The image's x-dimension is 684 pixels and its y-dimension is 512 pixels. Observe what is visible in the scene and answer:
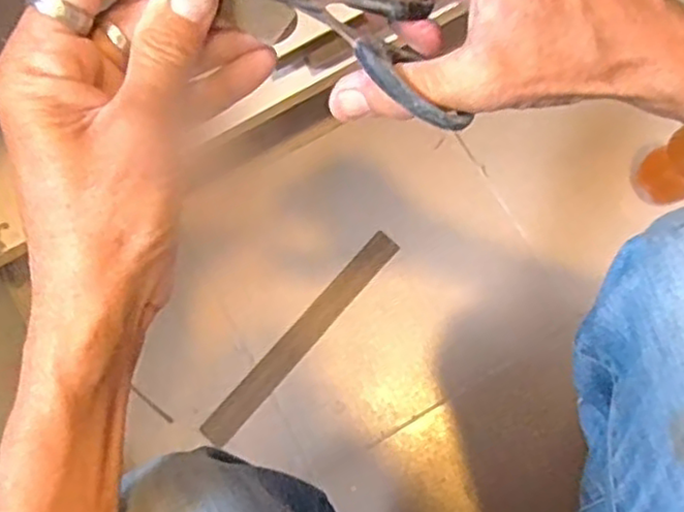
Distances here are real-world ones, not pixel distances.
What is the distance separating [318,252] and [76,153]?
480 mm

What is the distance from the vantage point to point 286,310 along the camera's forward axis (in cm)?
68.9

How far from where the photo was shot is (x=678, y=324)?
28.5 centimetres

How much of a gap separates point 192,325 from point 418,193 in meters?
0.263

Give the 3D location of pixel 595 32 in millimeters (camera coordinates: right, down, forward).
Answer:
(92, -81, 250)

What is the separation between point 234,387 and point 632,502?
415mm

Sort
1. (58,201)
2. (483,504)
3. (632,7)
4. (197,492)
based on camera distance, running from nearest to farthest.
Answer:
(58,201) → (632,7) → (197,492) → (483,504)

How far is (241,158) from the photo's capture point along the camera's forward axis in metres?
0.676

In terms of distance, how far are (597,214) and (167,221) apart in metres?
0.575

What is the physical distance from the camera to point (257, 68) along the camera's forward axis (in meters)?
0.262

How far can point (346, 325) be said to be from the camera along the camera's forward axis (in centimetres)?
68.0

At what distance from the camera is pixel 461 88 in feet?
0.835

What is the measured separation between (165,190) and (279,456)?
1.564 ft

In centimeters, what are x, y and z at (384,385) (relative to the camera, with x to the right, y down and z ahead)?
(4.2, 12.6, 66.8)

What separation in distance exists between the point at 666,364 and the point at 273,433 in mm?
437

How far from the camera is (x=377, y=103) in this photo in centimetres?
26.1

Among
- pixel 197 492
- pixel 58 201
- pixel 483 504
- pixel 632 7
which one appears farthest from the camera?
pixel 483 504

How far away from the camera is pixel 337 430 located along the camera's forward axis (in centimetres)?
65.8

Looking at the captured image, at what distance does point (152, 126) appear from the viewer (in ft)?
0.740

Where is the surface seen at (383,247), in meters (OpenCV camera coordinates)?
(0.042, -0.009, 0.699)

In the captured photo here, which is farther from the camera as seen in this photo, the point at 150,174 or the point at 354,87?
the point at 354,87

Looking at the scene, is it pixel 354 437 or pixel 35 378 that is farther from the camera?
pixel 354 437
